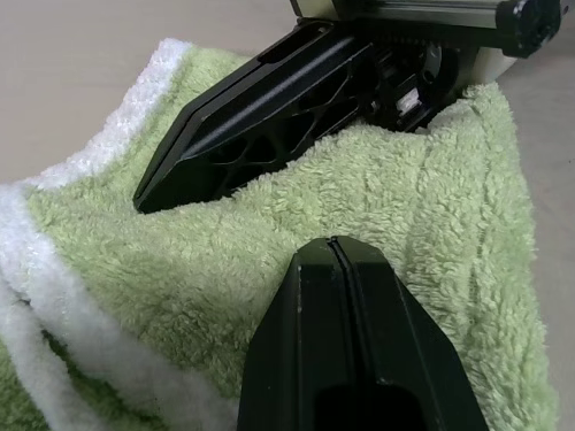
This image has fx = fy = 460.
camera-to-point (188,162) distance:
0.113 meters
point (422,27) depth value:
0.107 meters
point (559,178) minus point (510,260) depth:
0.057 meters
distance camera to point (430,270):
0.090 meters
point (347,246) distance to camera:
0.089 meters
estimated depth of point (522,185):
0.106 meters
distance point (347,246) to point (510,260):
0.032 meters
